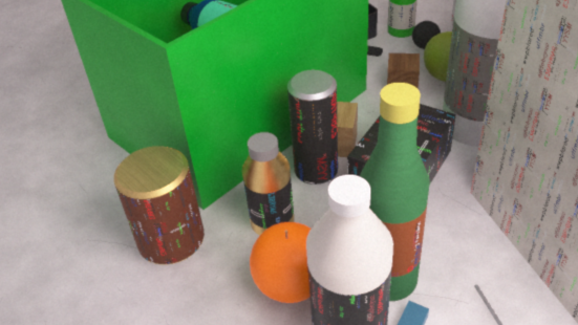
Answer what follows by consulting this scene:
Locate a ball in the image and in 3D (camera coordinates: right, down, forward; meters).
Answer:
(424, 33), at (0.199, -0.191, 0.887)

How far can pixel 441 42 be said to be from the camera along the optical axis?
0.82 meters

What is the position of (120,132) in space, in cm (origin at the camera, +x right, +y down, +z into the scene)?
(-21.4, -3.8, 76.8)

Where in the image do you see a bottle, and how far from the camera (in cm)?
[266,183], 61.2 cm

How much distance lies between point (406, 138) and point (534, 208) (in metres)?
0.19

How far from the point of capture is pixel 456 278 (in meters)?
0.61

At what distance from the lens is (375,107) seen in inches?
32.39

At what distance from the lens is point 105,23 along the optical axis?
2.037 feet

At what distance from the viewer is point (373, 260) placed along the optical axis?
45.5 centimetres

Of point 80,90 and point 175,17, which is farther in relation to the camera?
point 80,90

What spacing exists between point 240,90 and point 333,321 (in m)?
0.28

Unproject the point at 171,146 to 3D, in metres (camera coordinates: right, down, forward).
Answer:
(-0.130, -0.018, 0.671)

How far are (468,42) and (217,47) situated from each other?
10.94 inches

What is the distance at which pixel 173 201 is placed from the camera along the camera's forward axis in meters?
0.59

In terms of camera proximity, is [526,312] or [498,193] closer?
[526,312]

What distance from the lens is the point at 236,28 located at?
24.00 inches

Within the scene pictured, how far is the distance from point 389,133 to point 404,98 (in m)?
0.03

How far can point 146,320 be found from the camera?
1.979ft

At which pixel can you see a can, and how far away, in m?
(314,126), 0.656 m

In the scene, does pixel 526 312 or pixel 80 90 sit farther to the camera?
pixel 80 90
